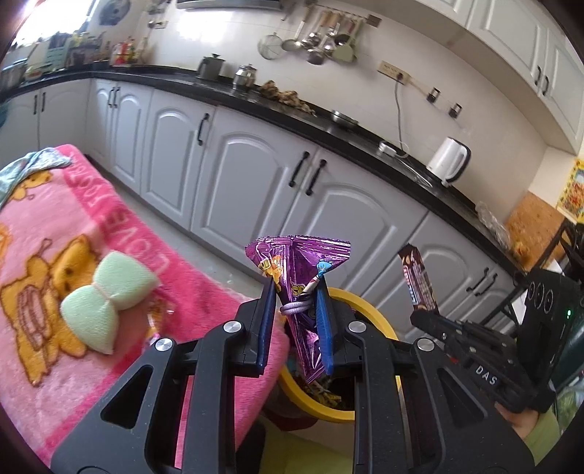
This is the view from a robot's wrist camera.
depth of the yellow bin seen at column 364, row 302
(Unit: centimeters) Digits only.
45.6
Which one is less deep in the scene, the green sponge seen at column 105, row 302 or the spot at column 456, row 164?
green sponge seen at column 105, row 302
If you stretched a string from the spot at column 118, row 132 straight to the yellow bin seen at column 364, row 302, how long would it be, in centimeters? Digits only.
140.5
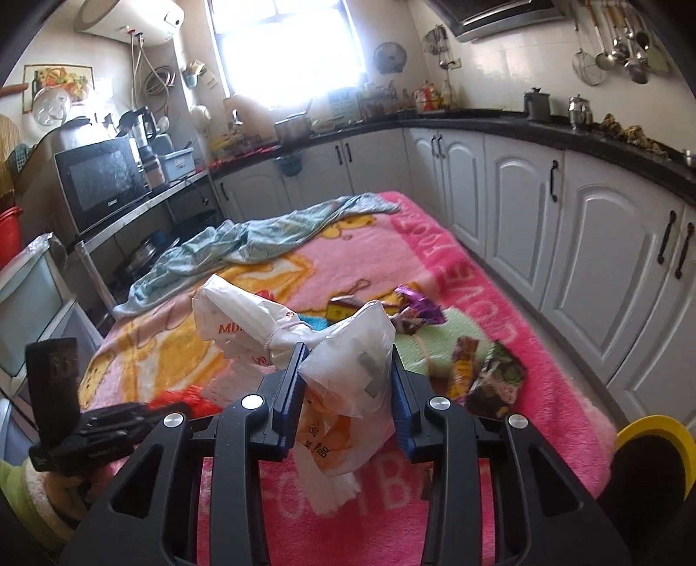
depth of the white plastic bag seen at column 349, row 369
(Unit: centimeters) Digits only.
9.7
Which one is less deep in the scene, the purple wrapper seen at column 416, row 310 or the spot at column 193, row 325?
purple wrapper seen at column 416, row 310
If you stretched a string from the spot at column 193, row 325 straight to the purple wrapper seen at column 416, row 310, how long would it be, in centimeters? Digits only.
37.1
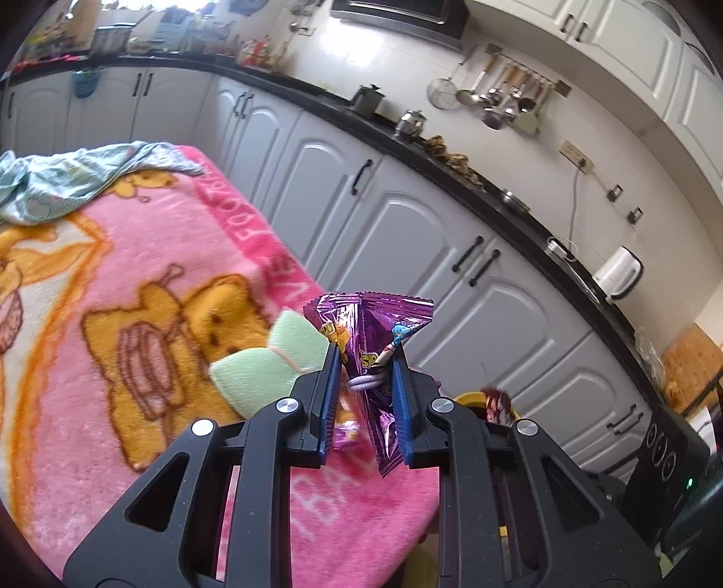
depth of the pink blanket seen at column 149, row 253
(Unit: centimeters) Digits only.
26.5
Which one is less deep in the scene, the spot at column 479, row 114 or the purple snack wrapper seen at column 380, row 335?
purple snack wrapper seen at column 380, row 335
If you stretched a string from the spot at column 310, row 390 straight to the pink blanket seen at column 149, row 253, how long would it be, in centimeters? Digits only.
30.6
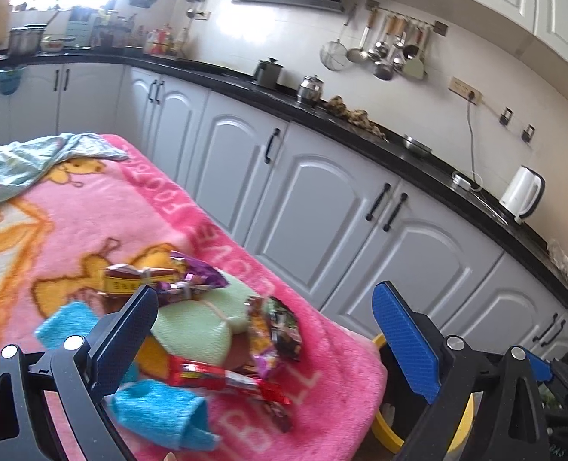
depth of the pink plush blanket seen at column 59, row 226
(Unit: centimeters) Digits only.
27.1
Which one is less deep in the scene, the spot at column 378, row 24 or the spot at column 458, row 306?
spot at column 458, row 306
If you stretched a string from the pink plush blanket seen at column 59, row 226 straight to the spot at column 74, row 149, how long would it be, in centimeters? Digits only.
26.8
